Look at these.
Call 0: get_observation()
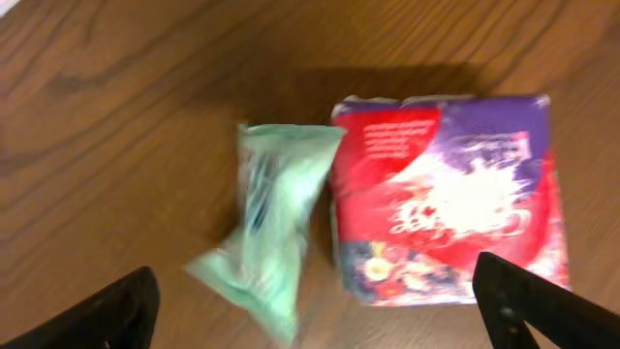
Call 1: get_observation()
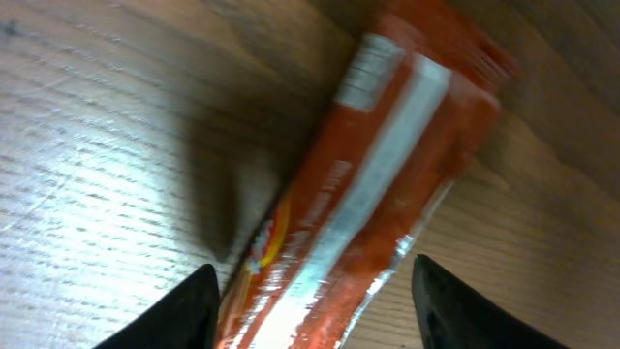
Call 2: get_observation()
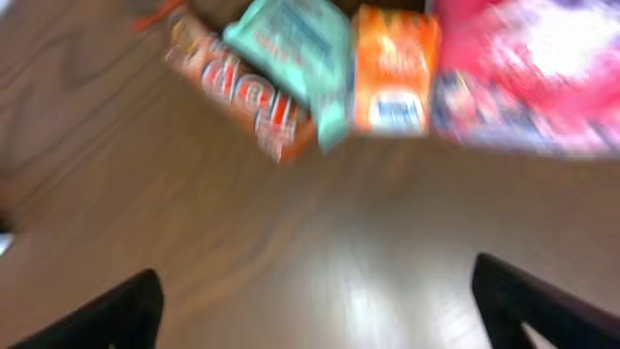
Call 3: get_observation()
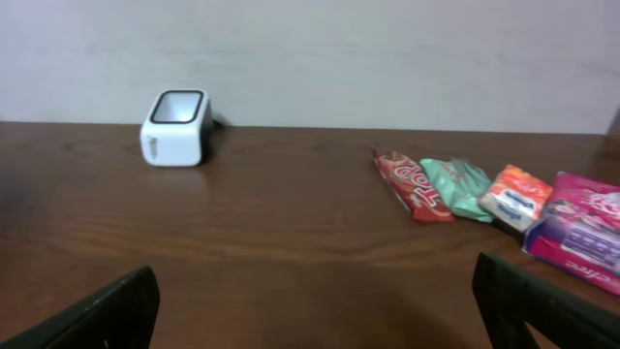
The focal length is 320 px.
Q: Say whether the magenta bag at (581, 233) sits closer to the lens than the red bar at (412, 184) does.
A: yes
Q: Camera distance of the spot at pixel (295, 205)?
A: approx. 40.5 cm
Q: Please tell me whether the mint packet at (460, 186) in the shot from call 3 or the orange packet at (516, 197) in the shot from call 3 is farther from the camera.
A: the mint packet
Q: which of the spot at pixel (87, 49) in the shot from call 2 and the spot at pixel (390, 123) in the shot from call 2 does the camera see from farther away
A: the spot at pixel (87, 49) in the shot from call 2
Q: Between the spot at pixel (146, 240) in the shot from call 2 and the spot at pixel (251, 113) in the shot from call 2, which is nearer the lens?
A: the spot at pixel (251, 113) in the shot from call 2
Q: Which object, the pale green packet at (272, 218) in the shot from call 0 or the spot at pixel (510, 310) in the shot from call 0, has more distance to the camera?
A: the pale green packet at (272, 218) in the shot from call 0
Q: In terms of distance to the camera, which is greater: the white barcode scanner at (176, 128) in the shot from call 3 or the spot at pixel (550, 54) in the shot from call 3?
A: the spot at pixel (550, 54) in the shot from call 3
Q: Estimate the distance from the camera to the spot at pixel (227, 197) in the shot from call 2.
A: approx. 30.6 cm
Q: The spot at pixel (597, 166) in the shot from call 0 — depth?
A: approx. 24.0 cm
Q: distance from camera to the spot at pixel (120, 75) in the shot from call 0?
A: approx. 24.5 cm
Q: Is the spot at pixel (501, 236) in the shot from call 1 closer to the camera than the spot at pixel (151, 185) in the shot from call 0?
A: yes
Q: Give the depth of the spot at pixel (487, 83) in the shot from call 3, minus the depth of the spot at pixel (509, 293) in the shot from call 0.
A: 49.4 cm
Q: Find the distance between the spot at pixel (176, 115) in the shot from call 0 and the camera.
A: approx. 24.4 cm
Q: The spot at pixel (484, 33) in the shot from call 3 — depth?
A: approx. 53.0 cm
